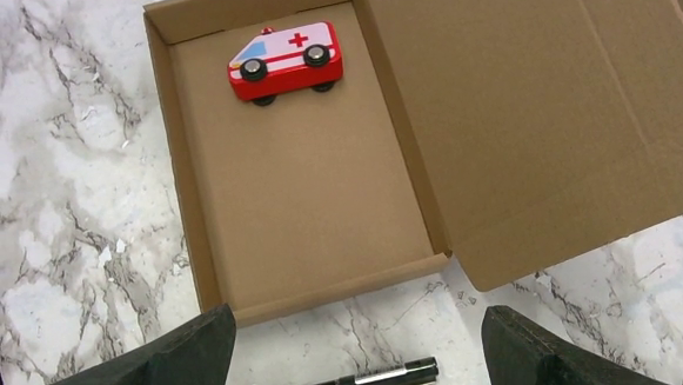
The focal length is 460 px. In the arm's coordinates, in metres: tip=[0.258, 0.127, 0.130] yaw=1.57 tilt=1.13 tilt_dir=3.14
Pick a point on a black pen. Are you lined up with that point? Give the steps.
Black pen: at (416, 373)
Going straight down, the gripper lands at: (362, 341)
Gap right in the picture ≈ 0.029 m
Gap up in the picture ≈ -0.018 m
Picture right, in the arm's axes = (cos(yaw), sin(yaw)) = (cos(1.57), sin(1.57)) = (0.001, 1.000)
Picture up, in the arm's axes = (-sin(yaw), cos(yaw)) = (-1.000, 0.001)
Move = gap right × picture right + gap up × picture up = 0.029 × (0.001, 1.000) + (-0.018) × (-1.000, 0.001) = (0.018, 0.029) m
New position = tip + move = (0.258, 0.127) + (0.018, 0.029) = (0.276, 0.156) m
Distance to move = √(0.018² + 0.029²) = 0.034 m
Lined up (within 0.02 m)? 0.034 ≥ 0.02, so no
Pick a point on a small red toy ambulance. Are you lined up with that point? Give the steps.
Small red toy ambulance: at (296, 58)
Going straight down, the gripper lands at: (362, 341)
Gap right in the picture ≈ -0.039 m
Gap up in the picture ≈ 0.168 m
Picture right, in the arm's axes = (cos(yaw), sin(yaw)) = (cos(1.57), sin(1.57)) = (0.001, 1.000)
Picture up, in the arm's axes = (-sin(yaw), cos(yaw)) = (-1.000, 0.001)
Move = gap right × picture right + gap up × picture up = -0.039 × (0.001, 1.000) + 0.168 × (-1.000, 0.001) = (-0.168, -0.039) m
New position = tip + move = (0.258, 0.127) + (-0.168, -0.039) = (0.090, 0.088) m
Distance to move = √((-0.168)² + (-0.039)²) = 0.172 m
Lined up (within 0.02 m)? 0.172 ≥ 0.02, so no
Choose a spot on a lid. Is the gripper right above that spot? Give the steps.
Lid: at (562, 95)
Going straight down, the gripper lands at: (362, 341)
Gap right in the picture ≈ 0.083 m
Gap up in the picture ≈ 0.090 m
Picture right, in the arm's axes = (cos(yaw), sin(yaw)) = (cos(1.57), sin(1.57)) = (0.001, 1.000)
Picture up, in the arm's axes = (-sin(yaw), cos(yaw)) = (-1.000, 0.001)
Move = gap right × picture right + gap up × picture up = 0.083 × (0.001, 1.000) + 0.090 × (-1.000, 0.001) = (-0.090, 0.083) m
New position = tip + move = (0.258, 0.127) + (-0.090, 0.083) = (0.168, 0.210) m
Distance to move = √((-0.090)² + 0.083²) = 0.122 m
Lined up (within 0.02 m)? 0.122 ≥ 0.02, so no
